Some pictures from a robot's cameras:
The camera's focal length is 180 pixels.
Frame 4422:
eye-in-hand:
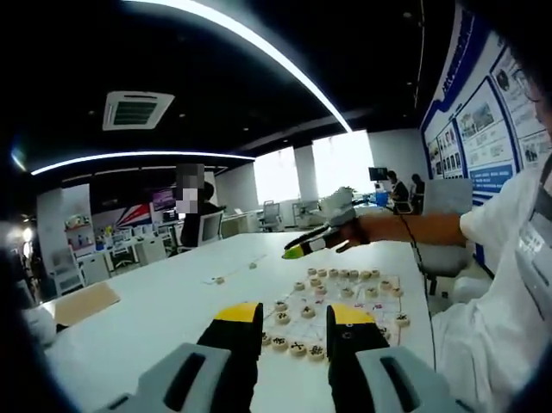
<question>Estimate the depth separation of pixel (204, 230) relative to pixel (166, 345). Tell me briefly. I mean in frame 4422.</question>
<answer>Looks like 1595 mm.</answer>
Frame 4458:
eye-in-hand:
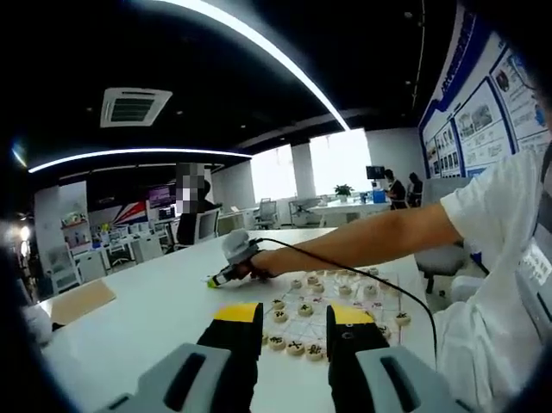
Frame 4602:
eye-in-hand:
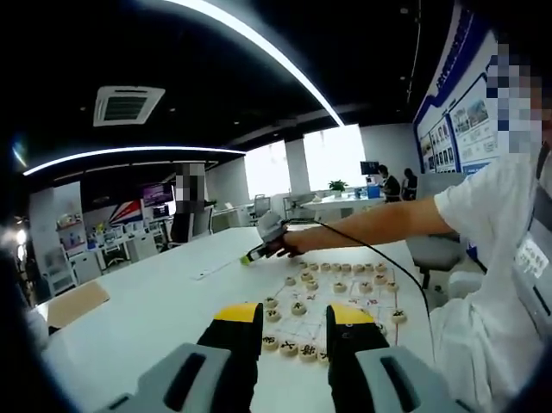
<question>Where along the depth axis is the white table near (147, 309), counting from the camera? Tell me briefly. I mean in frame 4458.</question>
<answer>It's 319 mm away.</answer>
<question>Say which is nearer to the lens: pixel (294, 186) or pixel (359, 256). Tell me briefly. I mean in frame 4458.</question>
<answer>Pixel (359, 256) is closer to the camera.</answer>
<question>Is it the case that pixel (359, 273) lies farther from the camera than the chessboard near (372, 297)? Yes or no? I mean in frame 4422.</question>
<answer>Yes</answer>
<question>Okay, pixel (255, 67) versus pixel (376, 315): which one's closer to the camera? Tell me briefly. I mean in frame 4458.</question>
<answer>I'd say pixel (376, 315).</answer>
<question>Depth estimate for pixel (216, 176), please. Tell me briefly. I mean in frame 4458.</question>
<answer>Around 6507 mm.</answer>
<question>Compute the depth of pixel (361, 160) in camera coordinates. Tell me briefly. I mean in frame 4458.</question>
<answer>The depth is 4304 mm.</answer>
